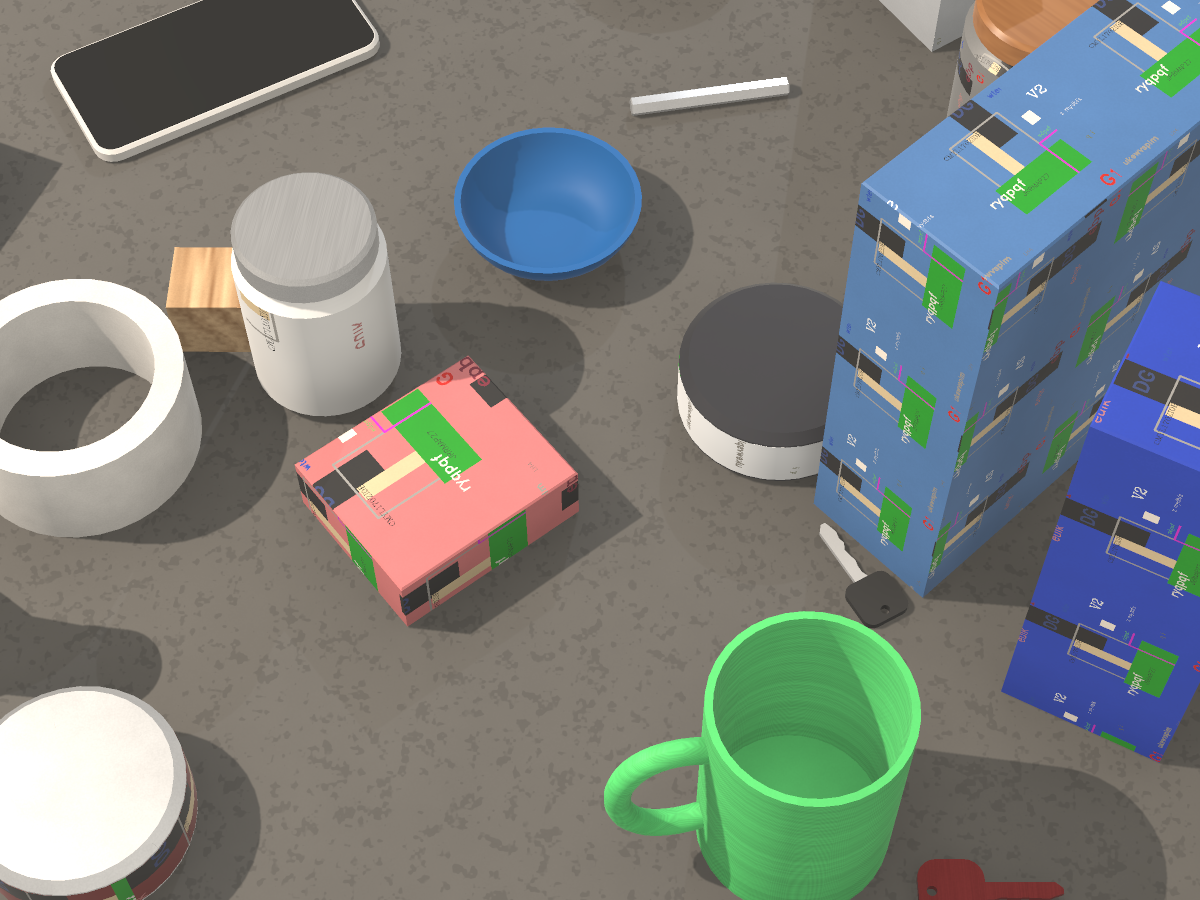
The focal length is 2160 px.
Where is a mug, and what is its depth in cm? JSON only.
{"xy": [794, 739], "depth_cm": 85.1}
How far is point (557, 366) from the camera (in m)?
0.95
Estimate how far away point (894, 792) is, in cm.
75.4
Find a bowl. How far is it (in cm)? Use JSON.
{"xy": [548, 203], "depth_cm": 99.9}
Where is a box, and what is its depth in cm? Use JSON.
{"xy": [438, 489], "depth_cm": 88.2}
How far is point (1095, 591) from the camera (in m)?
0.78
